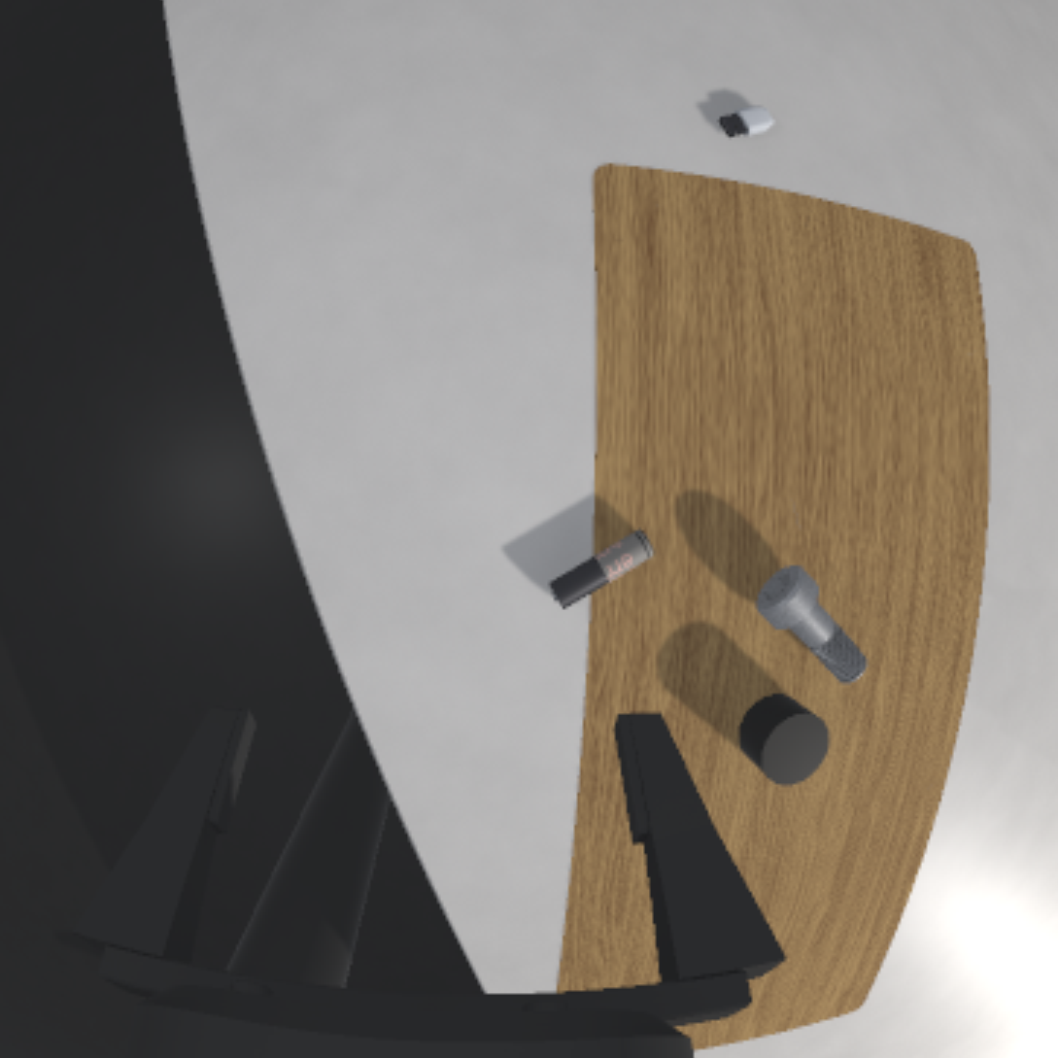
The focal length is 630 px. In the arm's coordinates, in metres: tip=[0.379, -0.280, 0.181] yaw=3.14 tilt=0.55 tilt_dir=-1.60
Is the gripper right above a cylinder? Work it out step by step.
Cylinder: pixel (782, 738)
Where the gripper would land: (454, 575)
Error right in the image ≈ 0.160 m
Error up in the image ≈ -0.081 m
Image right, in the arm's axes = (cos(yaw), sin(yaw)) = (cos(3.14), sin(3.14)) = (-1.000, 0.002)
Image up, in the arm's axes = (-sin(yaw), cos(yaw)) = (-0.002, -1.000)
Move = error right · image right + error up · image up = 0.160 · (-1.000, 0.002) + (-0.081) · (-0.002, -1.000) = (-0.160, 0.081) m
Goal = tip + move = (0.379, -0.280) + (-0.160, 0.081) = (0.219, -0.199) m
Distance to move = √((-0.160)² + 0.081²) = 0.179 m
Lined up (within 0.02 m)? 0.179 ≥ 0.02, so no
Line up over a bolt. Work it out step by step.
Bolt: pixel (811, 622)
Where the gripper would land: (454, 575)
Error right in the image ≈ 0.173 m
Error up in the image ≈ -0.023 m
Image right, in the arm's axes = (cos(yaw), sin(yaw)) = (cos(3.14), sin(3.14)) = (-1.000, 0.002)
Image up, in the arm's axes = (-sin(yaw), cos(yaw)) = (-0.002, -1.000)
Move = error right · image right + error up · image up = 0.173 · (-1.000, 0.002) + (-0.023) · (-0.002, -1.000) = (-0.173, 0.023) m
Goal = tip + move = (0.379, -0.280) + (-0.173, 0.023) = (0.206, -0.257) m
Distance to move = √((-0.173)² + 0.023²) = 0.175 m
Already lined up (within 0.02 m)? 0.175 ≥ 0.02, so no
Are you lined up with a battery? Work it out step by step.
Battery: pixel (601, 569)
Where the gripper would land: (454, 575)
Error right in the image ≈ 0.067 m
Error up in the image ≈ 0.004 m
Image right, in the arm's axes = (cos(yaw), sin(yaw)) = (cos(3.14), sin(3.14)) = (-1.000, 0.002)
Image up, in the arm's axes = (-sin(yaw), cos(yaw)) = (-0.002, -1.000)
Move = error right · image right + error up · image up = 0.067 · (-1.000, 0.002) + 0.004 · (-0.002, -1.000) = (-0.067, -0.004) m
Goal = tip + move = (0.379, -0.280) + (-0.067, -0.004) = (0.312, -0.284) m
Distance to move = √((-0.067)² + (-0.004)²) = 0.067 m
Lined up (within 0.02 m)? 0.067 ≥ 0.02, so no
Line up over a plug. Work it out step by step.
Plug: pixel (747, 120)
Where the gripper would land: (454, 575)
Error right in the image ≈ 0.158 m
Error up in the image ≈ 0.243 m
Image right, in the arm's axes = (cos(yaw), sin(yaw)) = (cos(3.14), sin(3.14)) = (-1.000, 0.002)
Image up, in the arm's axes = (-sin(yaw), cos(yaw)) = (-0.002, -1.000)
Move = error right · image right + error up · image up = 0.158 · (-1.000, 0.002) + 0.243 · (-0.002, -1.000) = (-0.158, -0.243) m
Goal = tip + move = (0.379, -0.280) + (-0.158, -0.243) = (0.221, -0.523) m
Distance to move = √((-0.158)² + (-0.243)²) = 0.290 m
Already lined up (within 0.02 m)? 0.290 ≥ 0.02, so no
